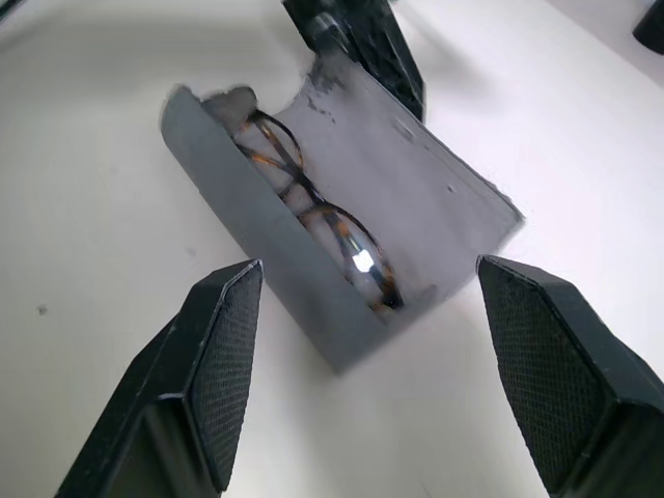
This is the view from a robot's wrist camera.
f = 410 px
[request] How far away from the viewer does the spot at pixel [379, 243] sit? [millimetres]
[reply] It's about 187 millimetres away.
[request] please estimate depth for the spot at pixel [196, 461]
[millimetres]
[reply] It's about 63 millimetres away.
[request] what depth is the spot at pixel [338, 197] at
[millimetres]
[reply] The depth is 201 millimetres.
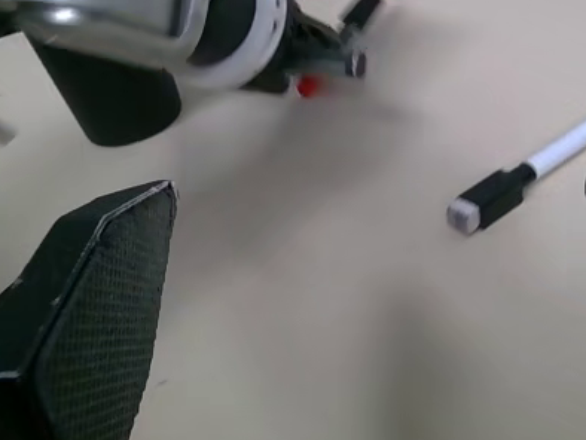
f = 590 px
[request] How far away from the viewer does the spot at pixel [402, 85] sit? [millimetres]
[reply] It's about 309 millimetres away.
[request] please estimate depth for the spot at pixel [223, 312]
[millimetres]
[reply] It's about 214 millimetres away.
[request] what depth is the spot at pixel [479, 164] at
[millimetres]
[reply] The depth is 243 millimetres.
